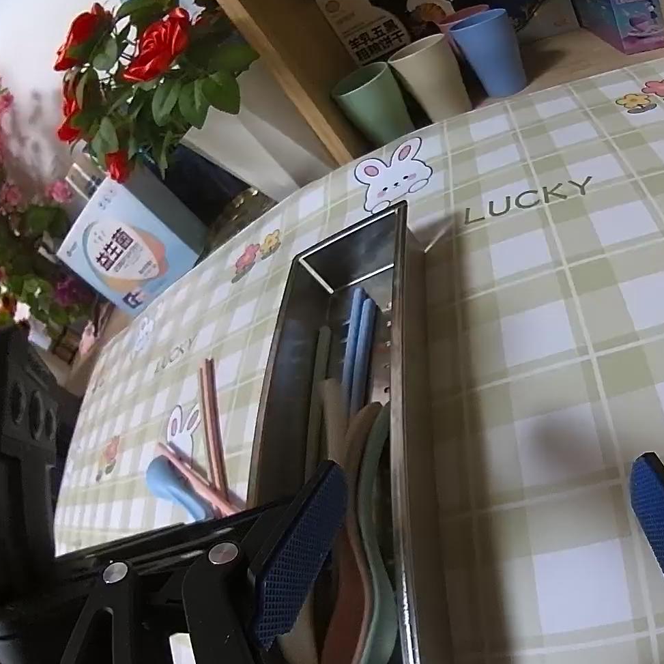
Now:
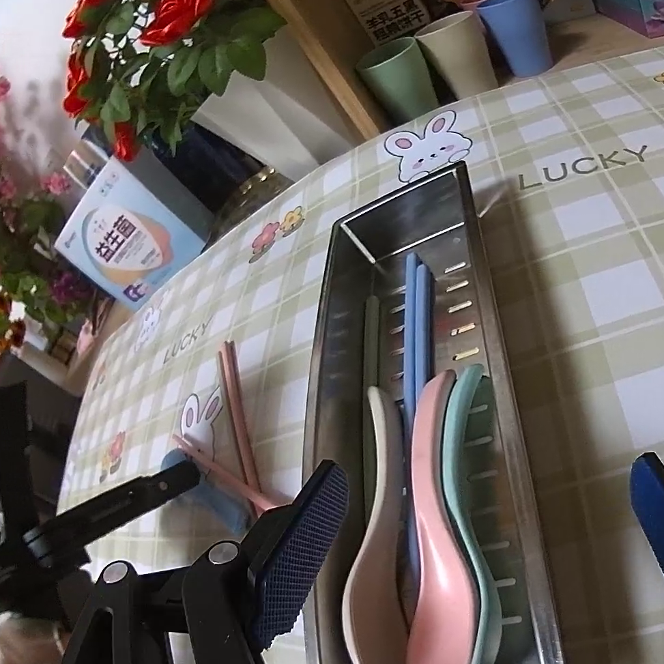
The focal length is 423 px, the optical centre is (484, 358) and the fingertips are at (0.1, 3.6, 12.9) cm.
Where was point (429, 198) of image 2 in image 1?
[379, 234]
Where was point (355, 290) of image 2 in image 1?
[313, 319]
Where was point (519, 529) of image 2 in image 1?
[397, 549]
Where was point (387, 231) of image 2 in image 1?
[343, 264]
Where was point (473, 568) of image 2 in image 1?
[372, 578]
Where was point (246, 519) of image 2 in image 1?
[215, 525]
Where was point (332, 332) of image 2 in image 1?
[289, 359]
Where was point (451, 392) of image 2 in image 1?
[373, 423]
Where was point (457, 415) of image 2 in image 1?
[375, 445]
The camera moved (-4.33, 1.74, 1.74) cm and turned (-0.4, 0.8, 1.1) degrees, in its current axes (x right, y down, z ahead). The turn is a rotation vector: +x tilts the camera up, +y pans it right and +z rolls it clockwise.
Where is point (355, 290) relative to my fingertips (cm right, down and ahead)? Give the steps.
Same point in image 1: (313, 319)
Lens distortion: too large to triangulate
Estimated depth ~ 24.8 cm
Right of the camera ~ -7.9 cm
Down from the camera ~ -4.2 cm
From the fingertips = (right, down, depth) - fingertips = (-7.9, -4.2, 24.8) - (0.1, 3.6, 12.9) = (-8.0, -7.8, 11.9) cm
Between the fingers? no
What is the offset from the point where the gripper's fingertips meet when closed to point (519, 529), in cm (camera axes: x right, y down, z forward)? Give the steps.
Same point in image 1: (397, 549)
Lens distortion: too large to triangulate
Estimated depth ~ 12.2 cm
Right of the camera ~ 1.1 cm
Down from the camera ~ 5.2 cm
From the fingertips = (right, down, depth) - fingertips = (1.1, 5.2, 12.2) - (0.1, 3.6, 12.9) = (1.0, 1.6, -0.7) cm
Between the fingers? maybe
